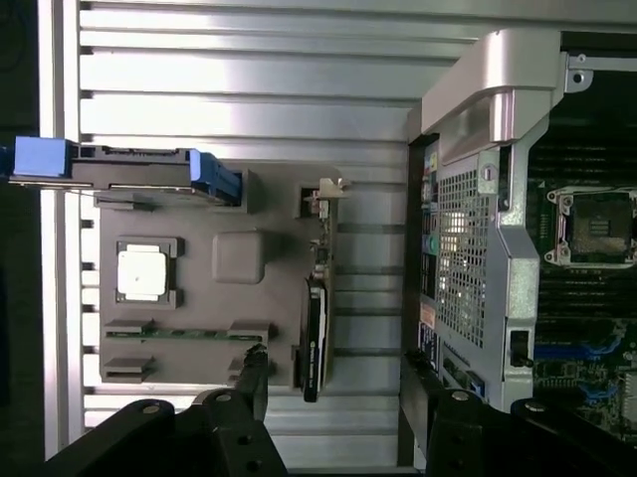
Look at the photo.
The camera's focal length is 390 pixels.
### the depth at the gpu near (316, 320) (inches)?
11.6

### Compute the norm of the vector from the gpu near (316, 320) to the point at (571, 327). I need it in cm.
24.8

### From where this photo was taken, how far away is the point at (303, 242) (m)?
0.366

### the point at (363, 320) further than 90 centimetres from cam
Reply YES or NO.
NO

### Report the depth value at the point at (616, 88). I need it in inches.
9.4

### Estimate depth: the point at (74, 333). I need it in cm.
36.8

